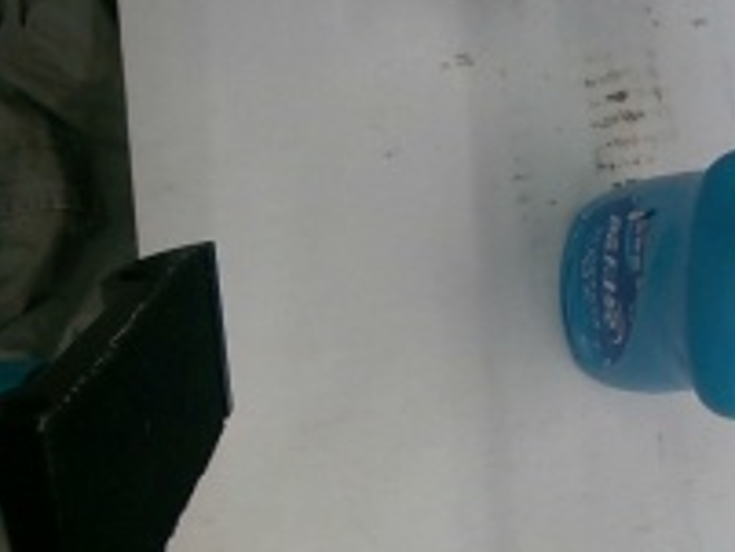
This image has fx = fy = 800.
Between point (x=440, y=403) and the blue bottle @ (x=671, y=286), the greater distance from the camera belongs to point (x=440, y=403).
As for point (x=451, y=261) and point (x=104, y=261), the farther away is point (x=104, y=261).
The camera sees point (x=107, y=509) at a depth of 3 inches.
The distance from the camera to point (x=188, y=210) is 15 inches.
Point (x=162, y=63) appears at a camera distance of 15 inches.
The blue bottle @ (x=671, y=286) and point (x=440, y=403) are 6 inches apart.
Seen from the camera, point (x=608, y=85) lies at a depth of 15 inches.
